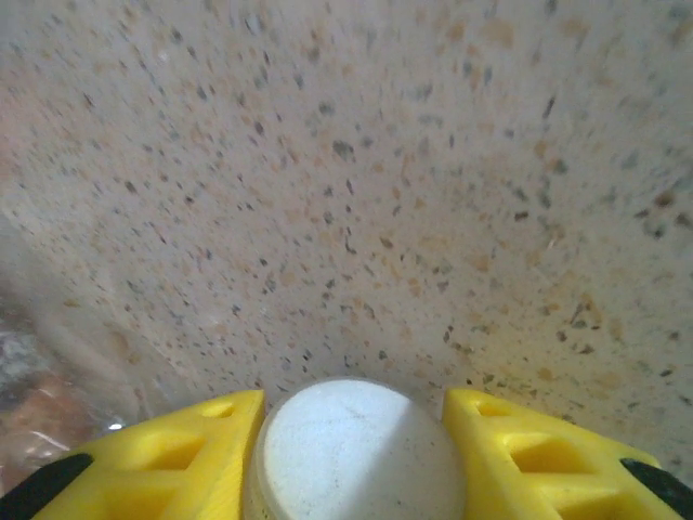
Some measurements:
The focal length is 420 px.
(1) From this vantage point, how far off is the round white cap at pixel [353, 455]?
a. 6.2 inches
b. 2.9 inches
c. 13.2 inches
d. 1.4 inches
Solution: b
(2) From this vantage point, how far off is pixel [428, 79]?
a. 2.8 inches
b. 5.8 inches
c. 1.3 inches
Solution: a
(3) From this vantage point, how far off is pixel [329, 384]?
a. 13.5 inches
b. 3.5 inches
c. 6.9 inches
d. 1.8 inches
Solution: b
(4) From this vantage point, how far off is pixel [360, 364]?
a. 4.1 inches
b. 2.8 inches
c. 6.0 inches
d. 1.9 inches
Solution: a
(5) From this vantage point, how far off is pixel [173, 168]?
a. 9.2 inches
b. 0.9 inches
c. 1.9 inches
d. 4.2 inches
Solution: d
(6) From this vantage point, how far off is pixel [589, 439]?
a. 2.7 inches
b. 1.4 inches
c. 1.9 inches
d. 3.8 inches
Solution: a
